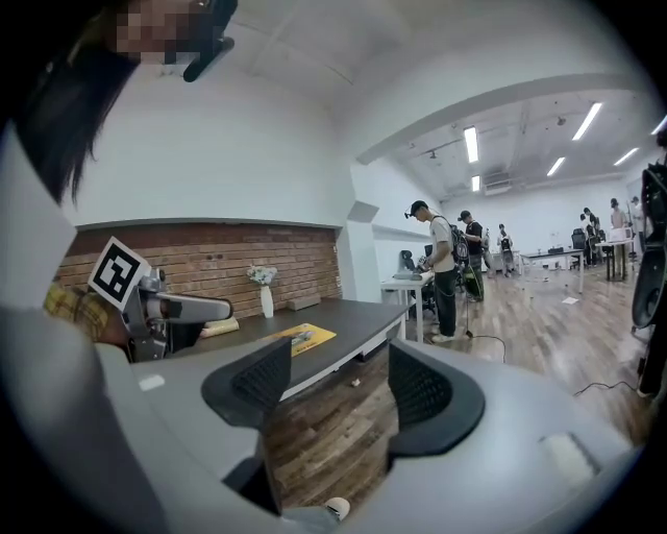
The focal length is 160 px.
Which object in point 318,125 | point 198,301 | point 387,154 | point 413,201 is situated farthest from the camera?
point 413,201

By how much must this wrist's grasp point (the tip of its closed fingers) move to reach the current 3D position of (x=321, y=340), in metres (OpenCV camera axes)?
(-0.059, 0.269, 0.496)

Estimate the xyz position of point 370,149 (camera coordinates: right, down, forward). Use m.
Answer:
(0.327, -1.122, 1.355)

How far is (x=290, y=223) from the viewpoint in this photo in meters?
1.210

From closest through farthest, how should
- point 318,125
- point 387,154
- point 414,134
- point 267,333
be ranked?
point 267,333, point 414,134, point 318,125, point 387,154

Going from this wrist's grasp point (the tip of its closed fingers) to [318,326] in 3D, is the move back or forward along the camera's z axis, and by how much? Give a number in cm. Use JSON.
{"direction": "forward", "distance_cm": 65.9}

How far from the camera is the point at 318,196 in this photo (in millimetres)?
1357

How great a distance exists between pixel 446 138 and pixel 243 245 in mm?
3557

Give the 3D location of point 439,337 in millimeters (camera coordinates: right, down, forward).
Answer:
(1212, 900, 1580)

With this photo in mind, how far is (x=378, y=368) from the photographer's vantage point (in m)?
1.322

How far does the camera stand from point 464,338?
145.3 cm

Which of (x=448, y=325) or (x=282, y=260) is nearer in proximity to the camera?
(x=282, y=260)

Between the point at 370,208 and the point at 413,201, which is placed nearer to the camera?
the point at 370,208

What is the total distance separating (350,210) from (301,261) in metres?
0.660

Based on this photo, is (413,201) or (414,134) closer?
(414,134)

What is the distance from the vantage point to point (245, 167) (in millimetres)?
920

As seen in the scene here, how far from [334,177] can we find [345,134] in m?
0.609

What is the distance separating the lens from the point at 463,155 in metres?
2.498

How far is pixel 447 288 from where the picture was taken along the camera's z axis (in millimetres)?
1458

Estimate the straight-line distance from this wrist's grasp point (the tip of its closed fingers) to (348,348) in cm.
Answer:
49.4

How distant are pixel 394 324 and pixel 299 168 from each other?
1.392m

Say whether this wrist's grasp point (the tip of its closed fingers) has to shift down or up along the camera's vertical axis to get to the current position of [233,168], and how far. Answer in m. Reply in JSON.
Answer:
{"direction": "up", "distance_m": 0.693}

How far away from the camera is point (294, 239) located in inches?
52.10

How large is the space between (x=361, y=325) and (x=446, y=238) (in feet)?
4.132

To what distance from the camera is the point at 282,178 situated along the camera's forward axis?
44.23 inches

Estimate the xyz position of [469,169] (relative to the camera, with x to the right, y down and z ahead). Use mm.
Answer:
(3386, -2382, 2971)

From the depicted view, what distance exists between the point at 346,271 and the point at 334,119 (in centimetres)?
192.5
